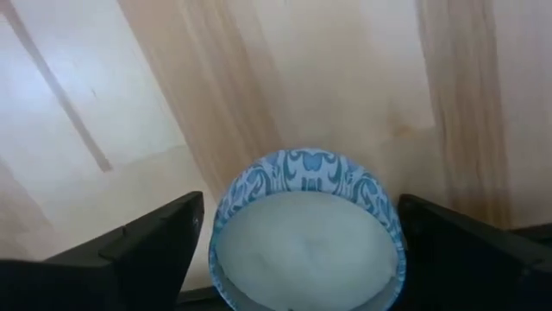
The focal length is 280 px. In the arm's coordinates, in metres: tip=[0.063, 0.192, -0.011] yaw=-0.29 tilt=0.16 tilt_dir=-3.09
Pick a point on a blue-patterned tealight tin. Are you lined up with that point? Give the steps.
Blue-patterned tealight tin: pixel (307, 233)
Spot straight below the gripper: (302, 204)
Error right in the picture ≈ 0.002 m
Error up in the picture ≈ -0.001 m
Picture right, in the arm's axes = (cos(yaw), sin(yaw)) = (cos(-0.29), sin(-0.29)) = (0.958, -0.286)
Picture up, in the arm's axes = (-sin(yaw), cos(yaw)) = (0.286, 0.958)
Move = error right * picture right + error up * picture up = 0.002 * (0.958, -0.286) + (-0.001) * (0.286, 0.958) = (0.002, -0.002) m
Target = tip + move = (0.063, 0.192) + (0.002, -0.002) = (0.065, 0.190) m
Length of the move = sqrt(0.002^2 + (-0.002)^2) = 0.003 m
Lined up (within 0.02 m)? 0.003 < 0.02, so yes
